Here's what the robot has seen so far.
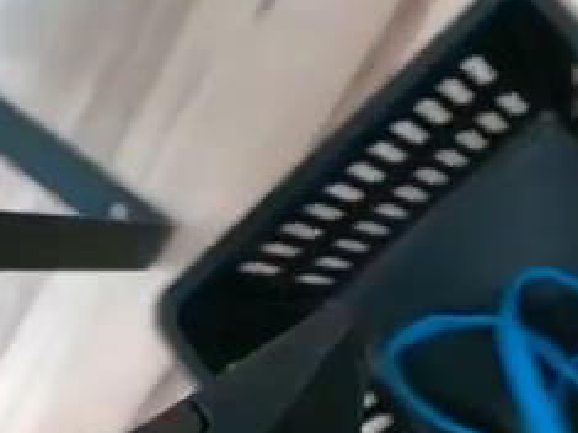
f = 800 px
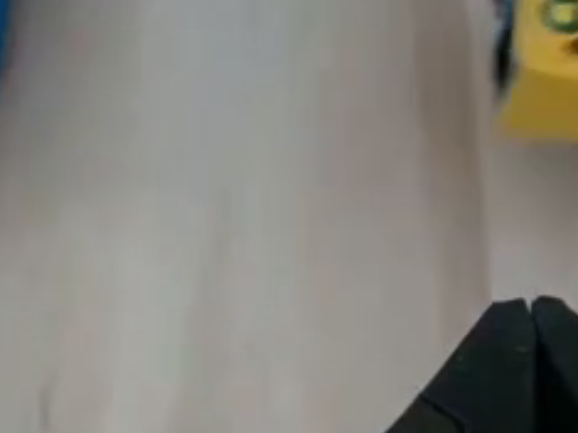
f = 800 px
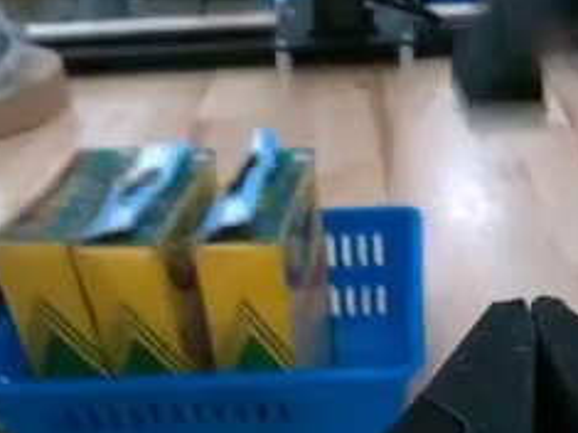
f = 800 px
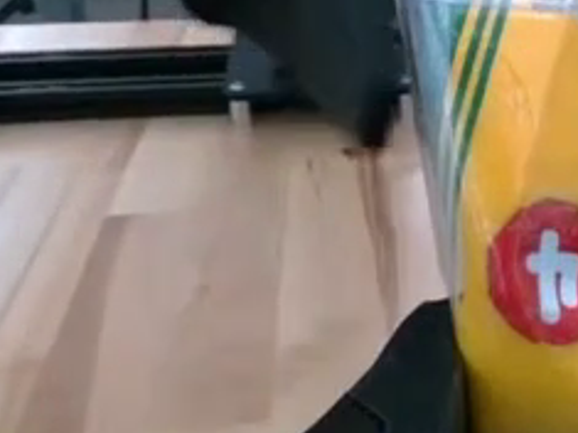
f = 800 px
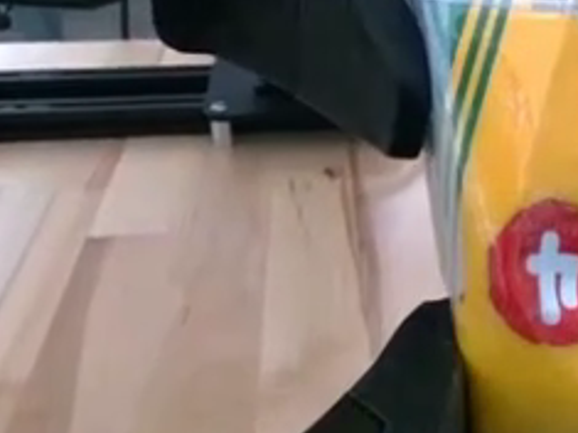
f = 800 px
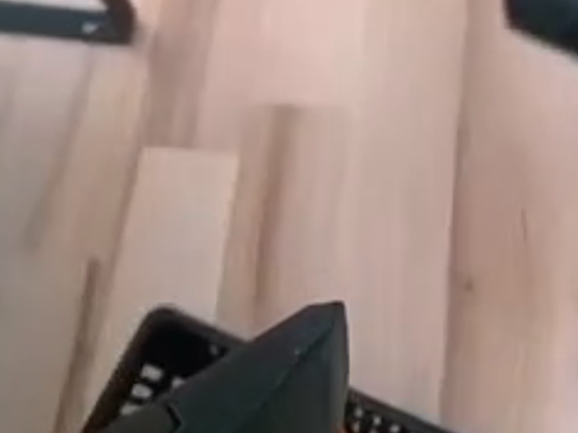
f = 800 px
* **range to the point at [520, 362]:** 31.2 cm
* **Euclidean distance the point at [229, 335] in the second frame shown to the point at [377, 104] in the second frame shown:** 7.0 cm
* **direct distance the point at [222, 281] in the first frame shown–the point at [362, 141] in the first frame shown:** 4.6 cm
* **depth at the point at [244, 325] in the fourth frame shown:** 35.5 cm
